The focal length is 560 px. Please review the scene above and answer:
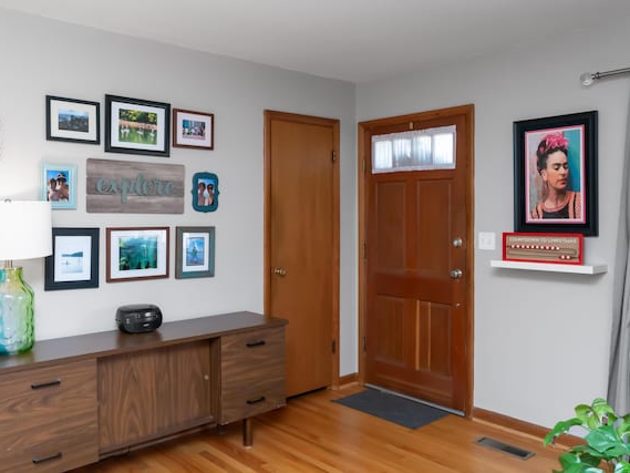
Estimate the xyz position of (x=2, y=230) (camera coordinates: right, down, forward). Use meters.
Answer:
(-1.38, -0.02, 2.48)

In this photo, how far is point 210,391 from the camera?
3.26m

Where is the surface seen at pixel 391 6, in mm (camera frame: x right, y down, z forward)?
(380, -1146, 2816)

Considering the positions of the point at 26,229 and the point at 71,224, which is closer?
the point at 26,229

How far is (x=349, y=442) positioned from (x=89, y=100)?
2484 millimetres

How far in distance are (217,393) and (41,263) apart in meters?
1.19

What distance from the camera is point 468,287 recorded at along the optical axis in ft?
12.5

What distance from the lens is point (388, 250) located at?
4.31 metres

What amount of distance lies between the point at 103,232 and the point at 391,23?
1969mm

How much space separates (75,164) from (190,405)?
4.87 feet

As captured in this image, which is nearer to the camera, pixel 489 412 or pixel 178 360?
pixel 178 360

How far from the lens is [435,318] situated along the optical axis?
13.2ft

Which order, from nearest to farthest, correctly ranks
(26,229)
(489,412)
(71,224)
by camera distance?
1. (26,229)
2. (71,224)
3. (489,412)

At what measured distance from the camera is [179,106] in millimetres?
3482

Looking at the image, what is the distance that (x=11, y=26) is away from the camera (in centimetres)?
283

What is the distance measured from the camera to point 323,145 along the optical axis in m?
4.30

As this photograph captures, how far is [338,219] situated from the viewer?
4.39 meters

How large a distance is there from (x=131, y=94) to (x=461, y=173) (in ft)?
7.13

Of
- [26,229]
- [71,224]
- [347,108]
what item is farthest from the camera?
[347,108]

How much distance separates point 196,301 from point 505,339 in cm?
199

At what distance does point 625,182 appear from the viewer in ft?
9.86

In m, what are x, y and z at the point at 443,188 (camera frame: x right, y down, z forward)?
(0.89, -0.33, 3.95)
